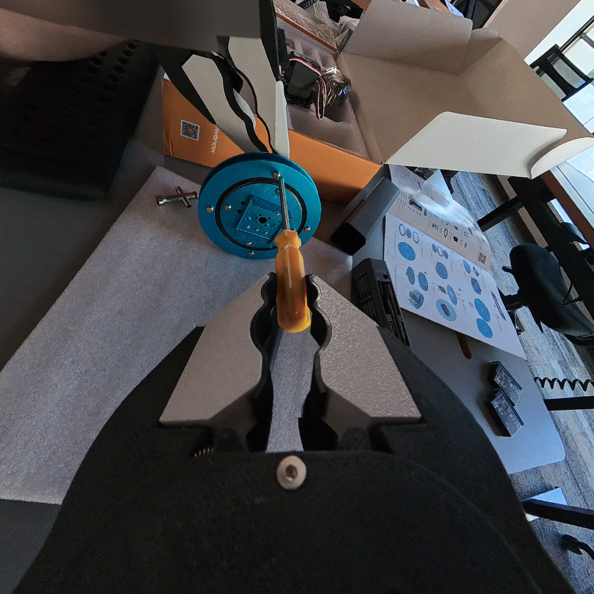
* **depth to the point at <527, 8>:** 288.7 centimeters
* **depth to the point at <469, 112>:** 50.1 centimeters
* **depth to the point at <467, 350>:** 41.0 centimeters
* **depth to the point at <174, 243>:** 26.7 centimeters
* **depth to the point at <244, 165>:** 20.7 centimeters
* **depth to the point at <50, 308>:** 19.9 centimeters
